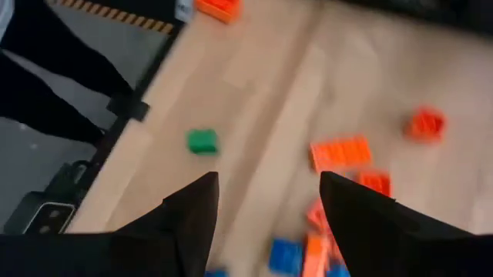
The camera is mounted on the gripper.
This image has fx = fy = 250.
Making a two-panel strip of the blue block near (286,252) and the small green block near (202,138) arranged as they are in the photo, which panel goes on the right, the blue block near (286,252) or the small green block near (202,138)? The blue block.
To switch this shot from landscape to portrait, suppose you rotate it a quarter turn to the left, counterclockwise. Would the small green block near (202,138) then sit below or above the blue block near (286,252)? Below.
